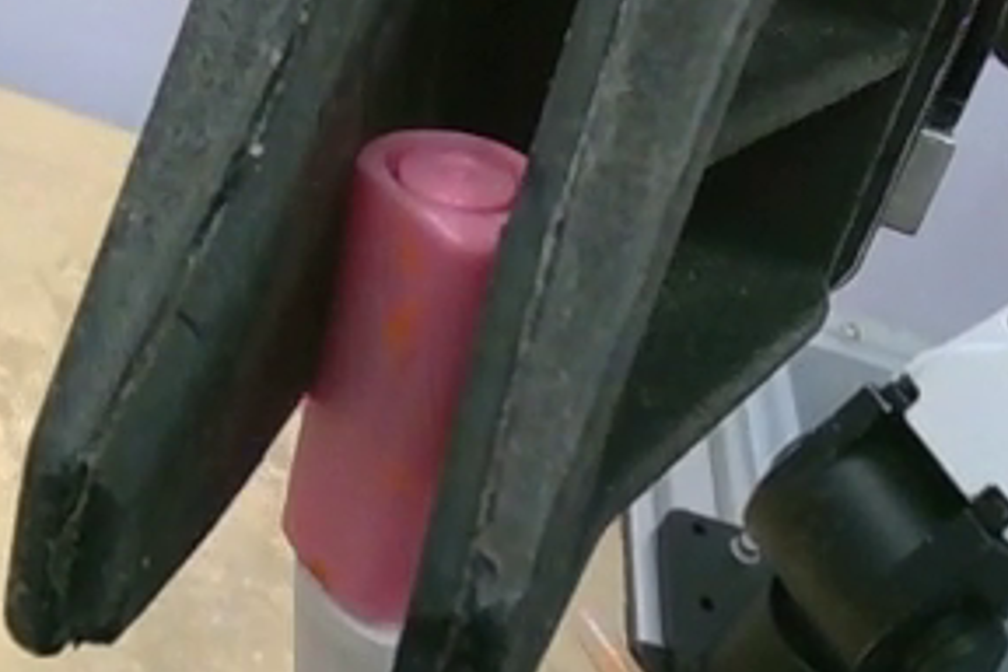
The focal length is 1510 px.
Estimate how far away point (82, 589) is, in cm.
7.1
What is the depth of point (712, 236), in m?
0.122
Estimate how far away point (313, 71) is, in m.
0.076
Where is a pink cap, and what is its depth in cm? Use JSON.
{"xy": [432, 194], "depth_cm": 8.6}
